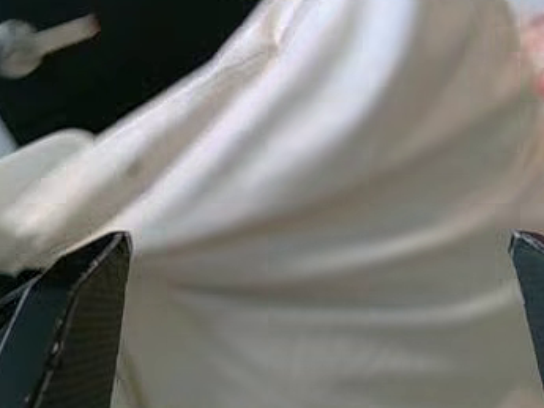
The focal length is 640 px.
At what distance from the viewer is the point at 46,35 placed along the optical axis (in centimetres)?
84.1

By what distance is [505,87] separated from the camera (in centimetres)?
22.9

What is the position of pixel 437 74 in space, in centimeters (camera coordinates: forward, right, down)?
(20.7, 5.3, -4.2)

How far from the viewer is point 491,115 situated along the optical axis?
225mm

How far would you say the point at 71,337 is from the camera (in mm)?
82

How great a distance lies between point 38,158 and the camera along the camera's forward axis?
2.814ft

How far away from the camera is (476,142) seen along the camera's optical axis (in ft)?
0.726

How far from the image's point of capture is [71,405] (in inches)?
3.16

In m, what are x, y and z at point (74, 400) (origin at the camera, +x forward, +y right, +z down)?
(0.081, -0.025, 0.024)

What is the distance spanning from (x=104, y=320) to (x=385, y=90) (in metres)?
0.127

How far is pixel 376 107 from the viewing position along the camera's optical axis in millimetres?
196
